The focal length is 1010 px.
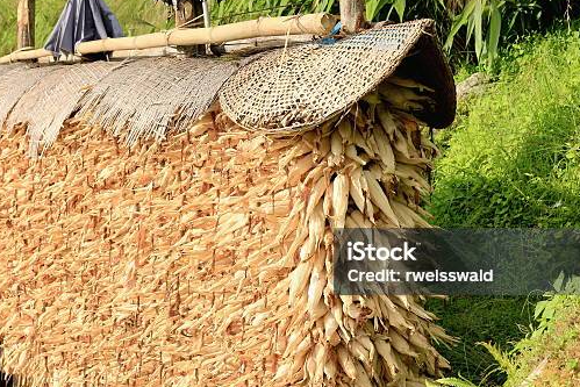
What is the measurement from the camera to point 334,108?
389 cm

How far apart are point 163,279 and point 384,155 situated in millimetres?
1515

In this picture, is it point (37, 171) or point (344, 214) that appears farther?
point (37, 171)

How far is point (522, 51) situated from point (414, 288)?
12.2 feet

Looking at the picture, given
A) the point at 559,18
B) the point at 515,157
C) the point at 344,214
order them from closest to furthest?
the point at 344,214 → the point at 515,157 → the point at 559,18

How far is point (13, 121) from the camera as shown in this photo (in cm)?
687

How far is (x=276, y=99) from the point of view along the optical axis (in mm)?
4132

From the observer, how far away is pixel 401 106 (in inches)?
171

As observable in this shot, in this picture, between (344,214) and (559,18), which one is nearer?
(344,214)

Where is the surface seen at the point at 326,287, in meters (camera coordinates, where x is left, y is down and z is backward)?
(-0.15, 0.38, -4.13)

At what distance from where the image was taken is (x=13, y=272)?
730cm

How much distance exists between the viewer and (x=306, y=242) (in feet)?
13.7

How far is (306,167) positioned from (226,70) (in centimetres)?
79

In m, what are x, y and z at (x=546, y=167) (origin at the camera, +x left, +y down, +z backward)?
(-1.58, -0.16, -6.22)

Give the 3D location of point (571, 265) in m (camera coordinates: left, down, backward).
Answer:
(-1.51, 0.39, -5.45)

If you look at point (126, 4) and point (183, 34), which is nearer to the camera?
point (183, 34)

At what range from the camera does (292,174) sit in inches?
165

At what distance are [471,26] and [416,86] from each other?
3.24 meters

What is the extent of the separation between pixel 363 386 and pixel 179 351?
121cm

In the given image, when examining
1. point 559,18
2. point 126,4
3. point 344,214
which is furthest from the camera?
point 126,4

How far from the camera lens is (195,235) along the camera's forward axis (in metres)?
4.86

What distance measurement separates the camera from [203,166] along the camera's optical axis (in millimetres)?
4808

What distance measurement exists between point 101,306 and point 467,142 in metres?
2.80
